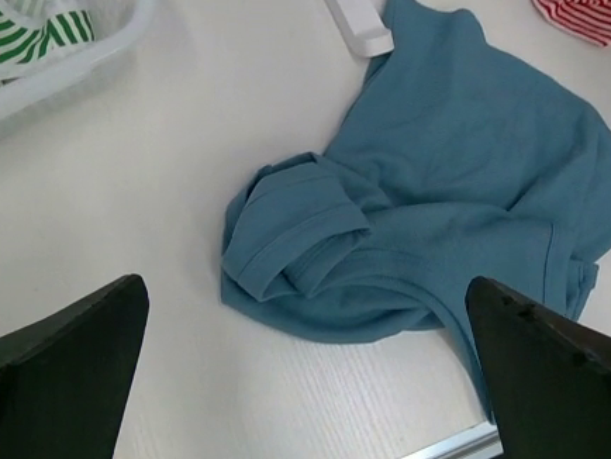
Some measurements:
Pick the nearer of the surface at column 348, row 210 and the surface at column 282, row 13.
surface at column 348, row 210

For this image, is the surface at column 254, row 166 less than 70 centimetres away from the camera?
Yes.

How far does the camera sit from the surface at column 7, row 432 in cm?
8.2

More than 90 centimetres between the camera and the surface at column 156, row 152?
No.

What's the depth to the surface at column 372, row 11 in cm?
46.0

Please report the distance between the lens and the surface at column 23, row 6. I need it in cm.
42.1

What is the distance between the surface at column 156, row 152 and the surface at column 254, row 166, measured point to point in cm?
7.5

Give the 3D distance separating the surface at column 372, row 11 and the surface at column 282, row 13. I need it in cm.
7.7

